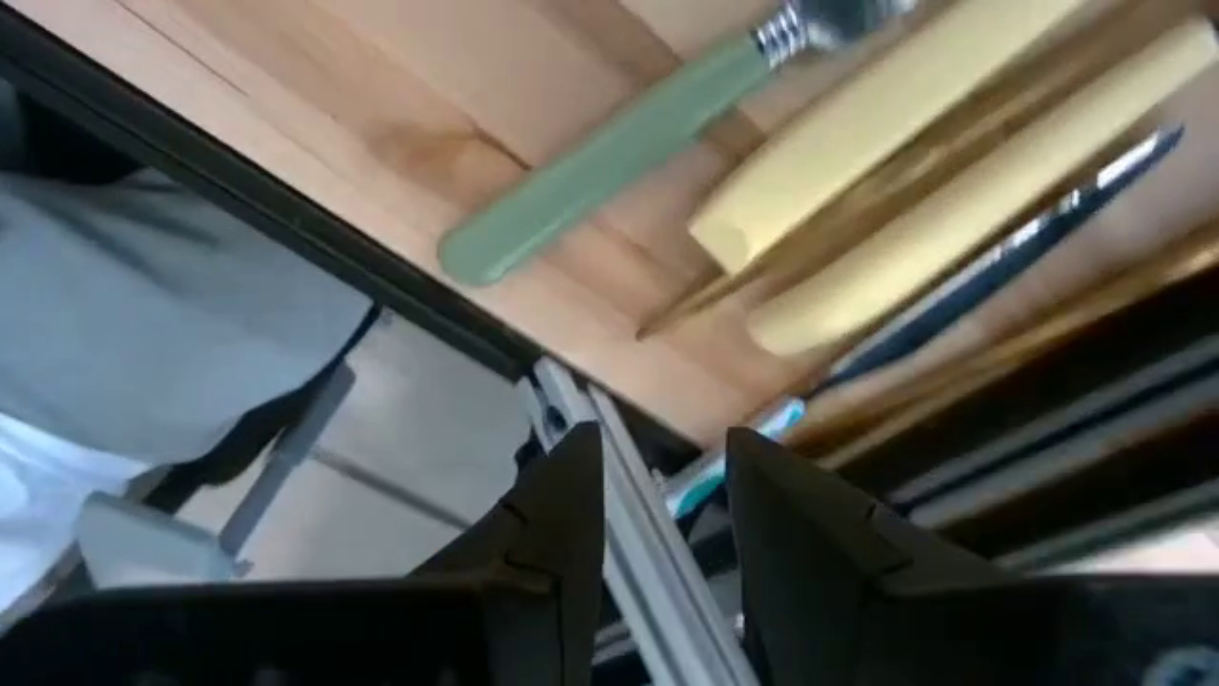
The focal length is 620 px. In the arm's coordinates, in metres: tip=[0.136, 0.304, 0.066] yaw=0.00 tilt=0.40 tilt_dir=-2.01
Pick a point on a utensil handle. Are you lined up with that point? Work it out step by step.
Utensil handle: at (658, 124)
Going straight down, the gripper lands at: (708, 257)
Gap right in the picture: about -0.015 m
Gap up in the picture: about 0.030 m
Picture right, in the arm's axes = (cos(yaw), sin(yaw)) = (cos(0.00), sin(0.00)) = (1.000, 0.000)
Picture up, in the arm's axes = (-sin(yaw), cos(yaw)) = (0.000, 1.000)
Move = gap right * picture right + gap up * picture up = -0.015 * (1.000, 0.000) + 0.030 * (0.000, 1.000) = (-0.015, 0.030) m
Target = tip + move = (0.136, 0.304) + (-0.015, 0.030) = (0.121, 0.334) m
Length of the move = sqrt((-0.015)^2 + 0.030^2) = 0.034 m
Lined up (within 0.02 m)? 0.034 >= 0.02, so no
